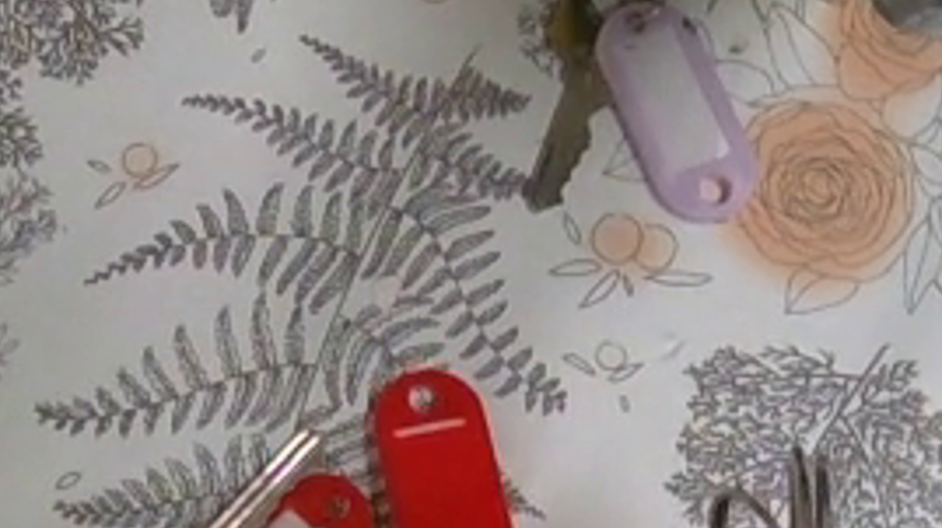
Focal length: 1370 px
Q1. If a crop box centered on the red tag at (432, 438) were slid until it was centered on the lilac tag at (660, 64), would it slide right or left?
A1. Right

Q2. Rotate this picture by 180°. Which side is the red tag at (432, 438) on relative to the lilac tag at (660, 64), left or right?
A2. Right

